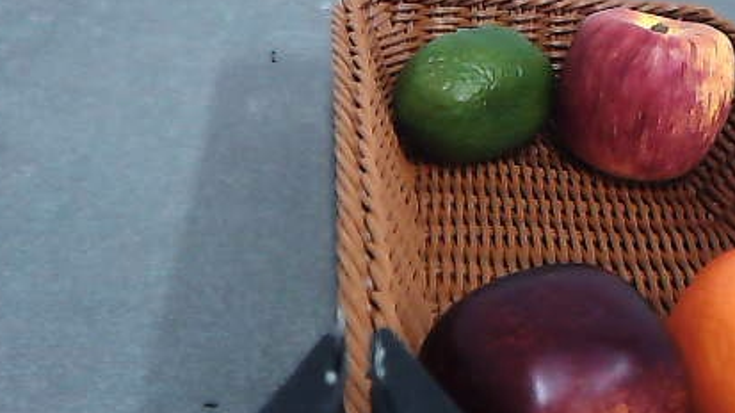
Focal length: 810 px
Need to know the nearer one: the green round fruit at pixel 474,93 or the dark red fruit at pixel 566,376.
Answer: The dark red fruit
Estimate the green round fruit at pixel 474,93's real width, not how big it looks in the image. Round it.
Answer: 7 cm
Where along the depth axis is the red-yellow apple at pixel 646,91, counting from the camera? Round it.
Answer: 33 cm
